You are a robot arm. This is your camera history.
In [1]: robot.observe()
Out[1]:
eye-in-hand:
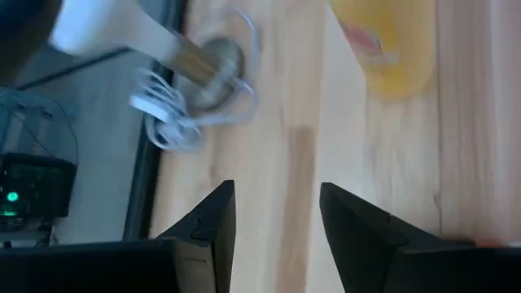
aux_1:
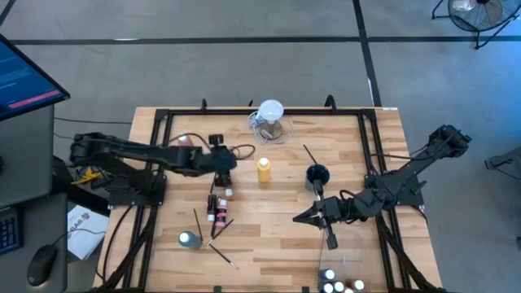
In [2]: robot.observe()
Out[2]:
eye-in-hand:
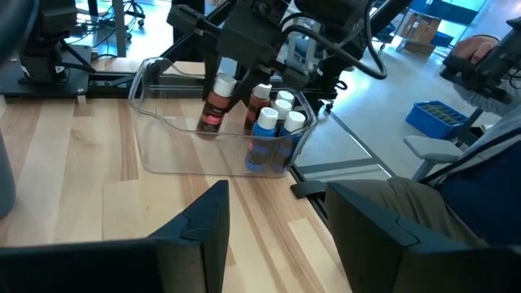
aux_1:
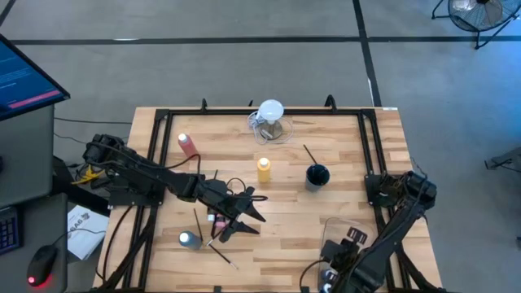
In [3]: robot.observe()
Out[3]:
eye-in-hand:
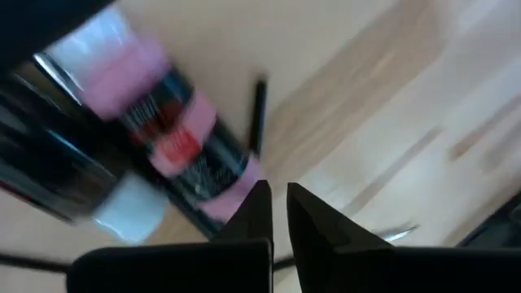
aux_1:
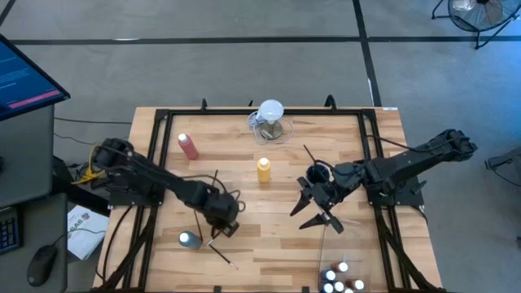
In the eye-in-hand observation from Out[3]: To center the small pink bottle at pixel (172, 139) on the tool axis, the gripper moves 4.1 centimeters to the left and 2.7 centimeters up.
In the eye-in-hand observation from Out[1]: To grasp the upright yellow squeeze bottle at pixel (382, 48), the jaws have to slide right.
